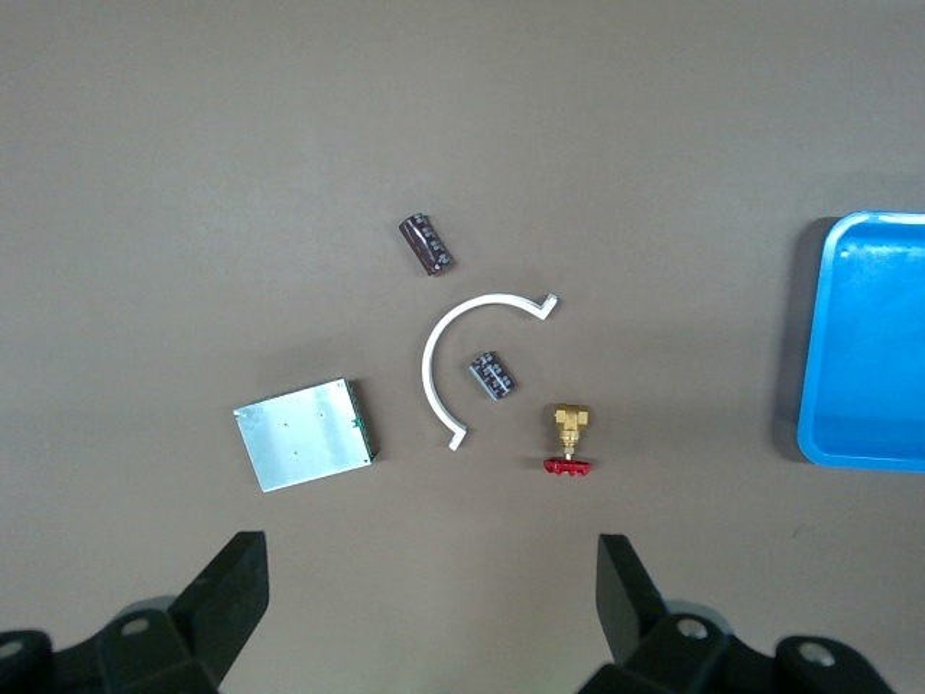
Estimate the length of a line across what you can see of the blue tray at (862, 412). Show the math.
Physical span ≈ 26.3 cm
Edge pixels: (861, 213), (861, 467)
Span in the image = 467 - 213 = 254 px
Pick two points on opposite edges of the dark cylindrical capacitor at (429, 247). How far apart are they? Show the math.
Physical span ≈ 6.4 cm
Edge pixels: (409, 217), (443, 269)
Span in the image = √((443 - 409)² + (269 - 217)²) = 62 px
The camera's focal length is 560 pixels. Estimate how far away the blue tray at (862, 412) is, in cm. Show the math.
Distance from the camera = focal length × physical span / span in the image = 560 × 26.3 / 254 = 58.0 cm
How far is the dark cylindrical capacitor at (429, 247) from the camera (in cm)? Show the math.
Distance from the camera = focal length × physical span / span in the image = 560 × 6.4 / 62 = 57.8 cm
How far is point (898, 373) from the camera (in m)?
0.596
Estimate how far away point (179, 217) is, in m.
0.614
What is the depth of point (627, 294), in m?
0.601
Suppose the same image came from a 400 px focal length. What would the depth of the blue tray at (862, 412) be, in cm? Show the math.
Distance from the camera = focal length × physical span / span in the image = 400 × 26.3 / 254 = 41.4 cm
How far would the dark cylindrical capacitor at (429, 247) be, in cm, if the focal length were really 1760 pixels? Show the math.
Distance from the camera = focal length × physical span / span in the image = 1760 × 6.4 / 62 = 181.7 cm
